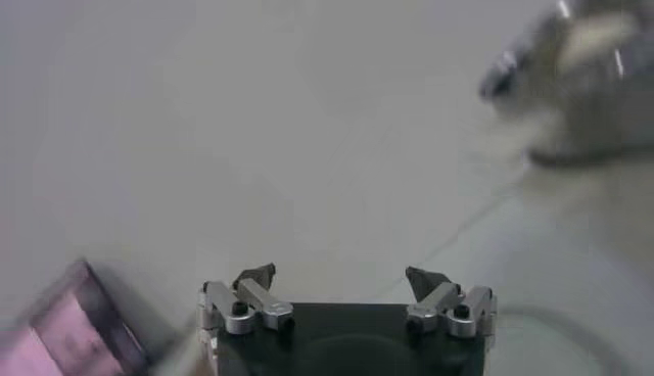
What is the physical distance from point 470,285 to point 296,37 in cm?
47.4

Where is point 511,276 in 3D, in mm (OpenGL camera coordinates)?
(233, -111, -425)

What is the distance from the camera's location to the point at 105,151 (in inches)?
24.85

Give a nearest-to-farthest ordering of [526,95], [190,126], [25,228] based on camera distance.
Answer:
1. [526,95]
2. [190,126]
3. [25,228]

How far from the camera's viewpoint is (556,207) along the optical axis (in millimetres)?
259

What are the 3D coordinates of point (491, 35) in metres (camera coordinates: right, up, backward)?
(0.260, 0.246, -0.532)

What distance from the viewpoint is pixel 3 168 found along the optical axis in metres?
0.652

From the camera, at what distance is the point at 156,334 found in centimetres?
70.1

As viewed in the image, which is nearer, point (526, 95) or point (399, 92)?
point (526, 95)

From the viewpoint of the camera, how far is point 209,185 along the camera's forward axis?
0.630m

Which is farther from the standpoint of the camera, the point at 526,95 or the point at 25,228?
the point at 25,228

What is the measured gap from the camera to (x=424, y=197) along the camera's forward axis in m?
0.601

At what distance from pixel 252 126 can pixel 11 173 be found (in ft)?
1.629

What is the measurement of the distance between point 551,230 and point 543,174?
195 mm

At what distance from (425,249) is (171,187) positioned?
0.492 meters

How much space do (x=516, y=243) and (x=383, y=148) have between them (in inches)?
9.98

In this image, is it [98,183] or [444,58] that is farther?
[98,183]

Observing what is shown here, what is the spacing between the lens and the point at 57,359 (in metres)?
0.667

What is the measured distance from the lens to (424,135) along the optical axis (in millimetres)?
578

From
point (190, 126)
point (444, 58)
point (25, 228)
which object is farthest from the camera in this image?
point (25, 228)

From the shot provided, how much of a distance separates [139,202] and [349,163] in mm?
414

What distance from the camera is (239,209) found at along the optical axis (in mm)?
635

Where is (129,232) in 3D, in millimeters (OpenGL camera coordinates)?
(-395, -85, -662)
